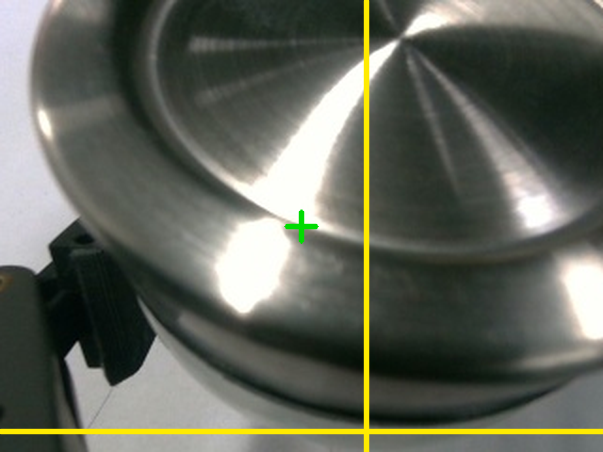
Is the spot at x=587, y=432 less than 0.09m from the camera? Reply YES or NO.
NO
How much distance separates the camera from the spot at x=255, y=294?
The depth of the spot at x=255, y=294 is 0.046m.
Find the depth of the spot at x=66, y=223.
Along the camera's viewing axis, the spot at x=66, y=223 is 0.210m out.
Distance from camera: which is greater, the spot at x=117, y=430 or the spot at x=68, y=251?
Given the spot at x=117, y=430 and the spot at x=68, y=251, the farther one from the lens is the spot at x=117, y=430.
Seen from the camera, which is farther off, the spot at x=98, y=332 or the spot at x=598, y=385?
Given the spot at x=98, y=332 and the spot at x=598, y=385, the farther one from the lens is the spot at x=598, y=385.
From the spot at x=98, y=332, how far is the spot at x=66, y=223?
Measured in 3D, the distance from the spot at x=98, y=332 to the spot at x=66, y=223 is 0.168m.
